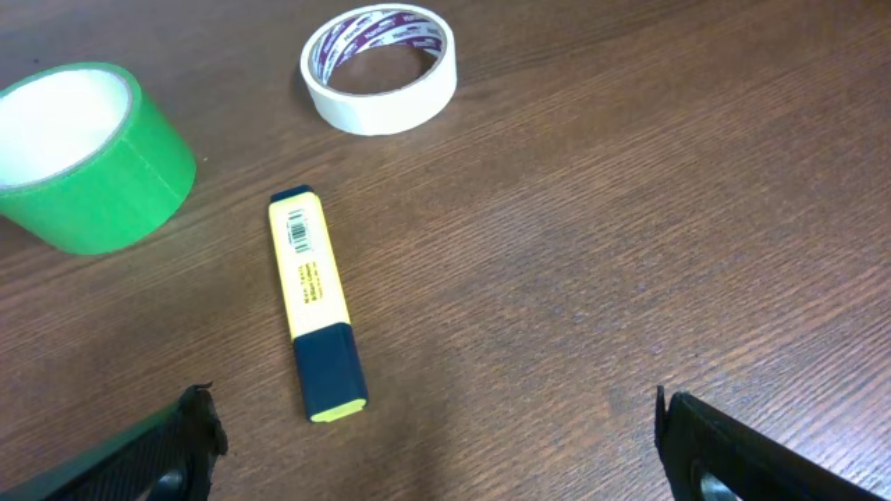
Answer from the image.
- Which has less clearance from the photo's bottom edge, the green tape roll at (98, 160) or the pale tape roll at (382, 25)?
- The green tape roll
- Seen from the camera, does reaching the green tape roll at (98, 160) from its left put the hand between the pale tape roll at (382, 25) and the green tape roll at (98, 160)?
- No
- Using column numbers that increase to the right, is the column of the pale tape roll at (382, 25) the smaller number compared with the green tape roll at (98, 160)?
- No
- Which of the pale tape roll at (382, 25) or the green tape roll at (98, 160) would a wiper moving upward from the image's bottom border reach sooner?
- The green tape roll
